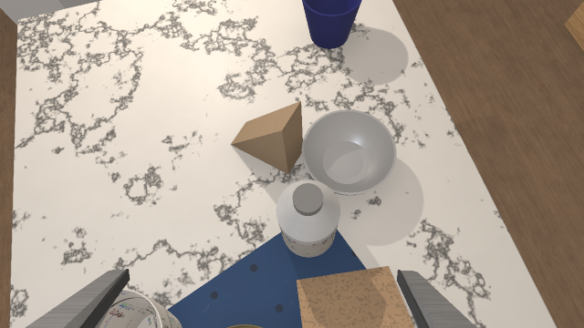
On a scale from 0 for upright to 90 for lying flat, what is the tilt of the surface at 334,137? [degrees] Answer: 48
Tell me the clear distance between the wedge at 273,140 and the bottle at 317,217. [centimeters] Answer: 5.0
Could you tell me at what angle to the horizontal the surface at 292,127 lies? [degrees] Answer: 90
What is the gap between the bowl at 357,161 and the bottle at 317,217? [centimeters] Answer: 1.4
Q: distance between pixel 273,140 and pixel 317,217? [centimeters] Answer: 11.7
